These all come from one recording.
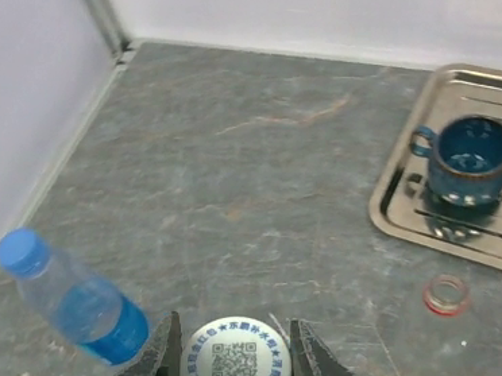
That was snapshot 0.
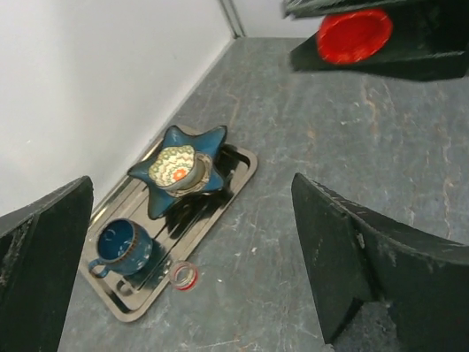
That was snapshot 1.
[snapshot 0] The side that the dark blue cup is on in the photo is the right.
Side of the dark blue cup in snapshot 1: left.
